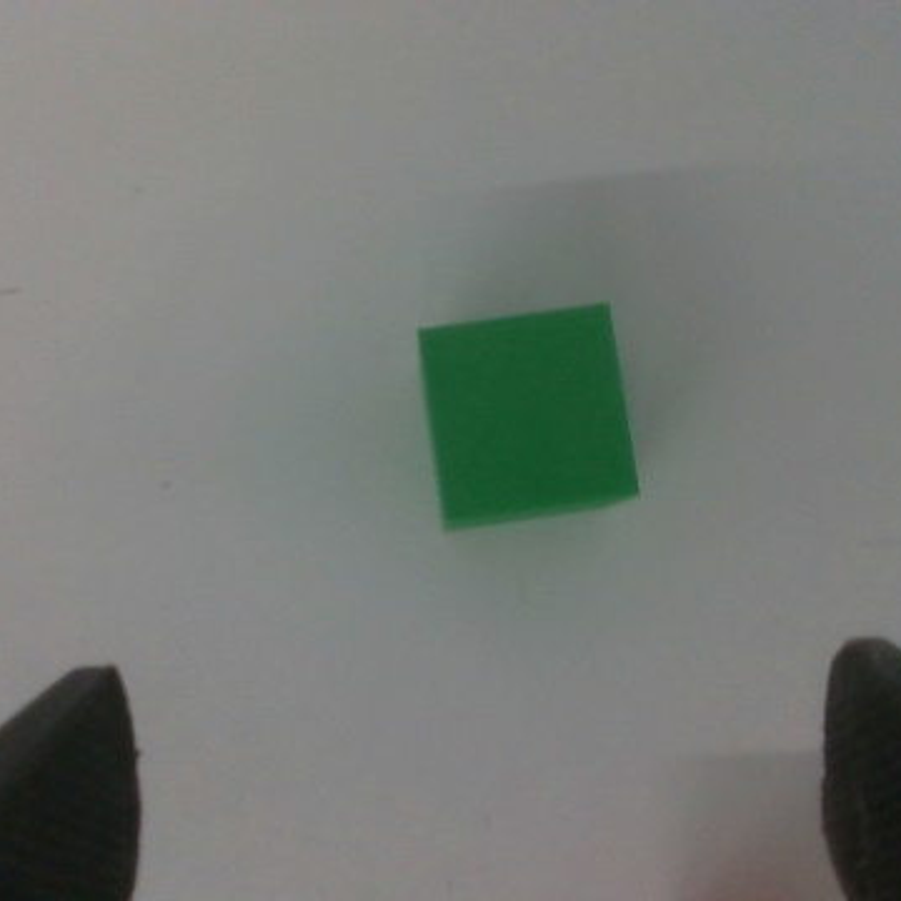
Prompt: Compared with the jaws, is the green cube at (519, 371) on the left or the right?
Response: right

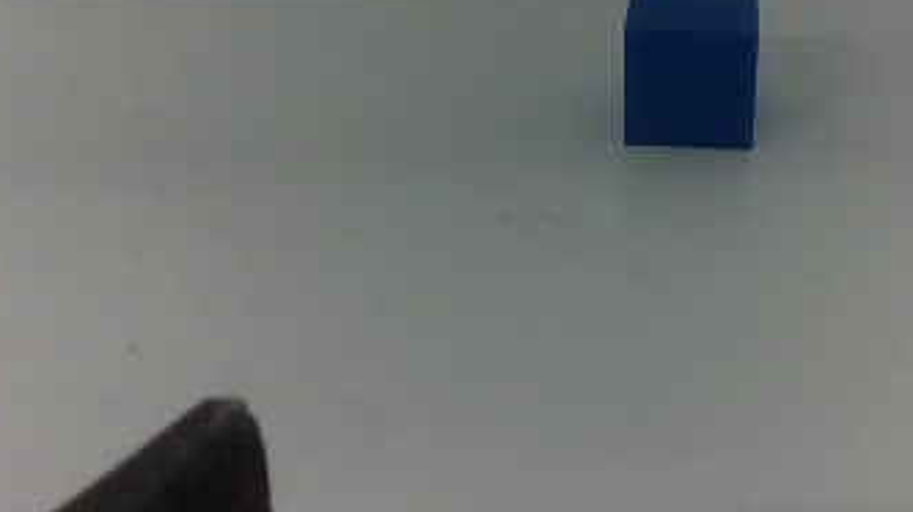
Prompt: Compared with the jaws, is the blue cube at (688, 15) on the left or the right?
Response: right

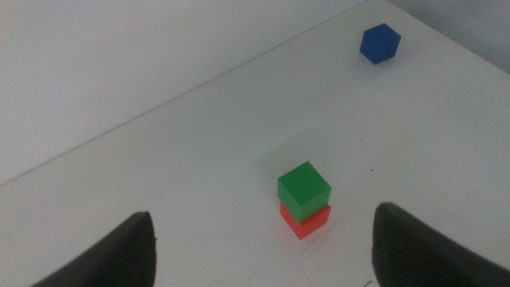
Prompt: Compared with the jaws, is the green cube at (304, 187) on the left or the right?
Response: right

